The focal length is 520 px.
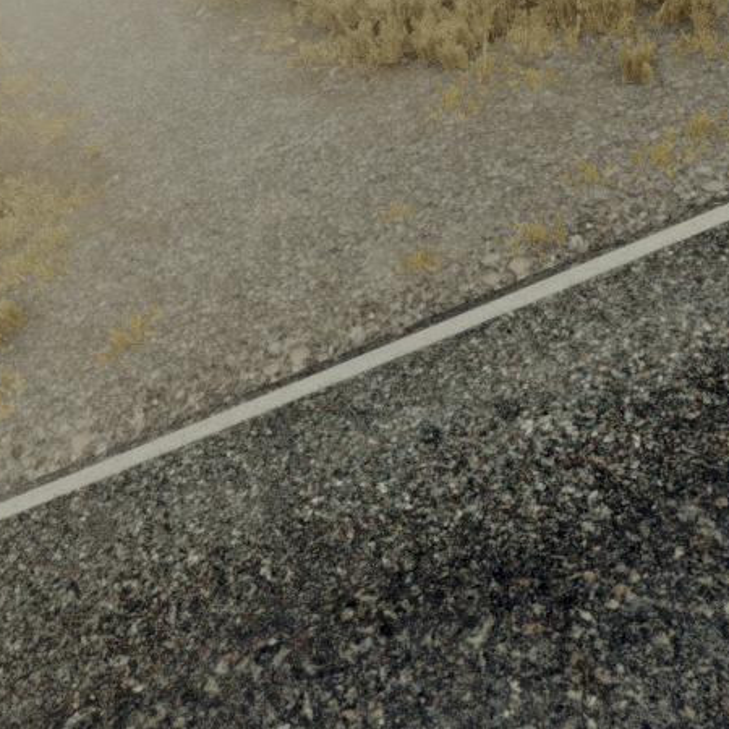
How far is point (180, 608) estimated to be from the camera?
332 cm

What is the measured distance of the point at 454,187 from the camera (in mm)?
5050

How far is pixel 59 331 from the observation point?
5.51 m

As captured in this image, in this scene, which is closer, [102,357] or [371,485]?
[371,485]

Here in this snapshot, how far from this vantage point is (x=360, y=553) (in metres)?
3.16

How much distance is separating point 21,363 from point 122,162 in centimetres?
323

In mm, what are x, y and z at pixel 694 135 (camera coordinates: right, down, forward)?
(2956, -2034, 4529)

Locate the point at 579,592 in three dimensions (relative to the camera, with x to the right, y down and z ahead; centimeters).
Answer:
(118, 125, 265)

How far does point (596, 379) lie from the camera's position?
3337 mm

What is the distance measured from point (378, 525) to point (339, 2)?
7103mm

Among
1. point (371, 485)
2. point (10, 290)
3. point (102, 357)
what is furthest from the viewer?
point (10, 290)

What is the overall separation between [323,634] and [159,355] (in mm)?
3026

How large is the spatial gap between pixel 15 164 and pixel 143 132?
199 cm

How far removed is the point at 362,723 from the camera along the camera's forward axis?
103 inches

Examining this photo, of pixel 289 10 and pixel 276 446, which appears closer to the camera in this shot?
pixel 276 446

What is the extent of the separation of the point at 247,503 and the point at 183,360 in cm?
174

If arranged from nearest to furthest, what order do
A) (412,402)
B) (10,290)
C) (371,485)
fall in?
(371,485) < (412,402) < (10,290)

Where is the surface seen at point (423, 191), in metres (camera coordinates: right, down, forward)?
(0.60, -1.65, 5.13)

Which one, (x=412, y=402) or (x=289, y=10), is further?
(x=289, y=10)

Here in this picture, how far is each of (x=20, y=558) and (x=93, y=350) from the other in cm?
199

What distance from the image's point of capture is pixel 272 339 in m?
4.64

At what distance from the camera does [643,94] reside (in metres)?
5.00

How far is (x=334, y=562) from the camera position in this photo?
3.18 meters
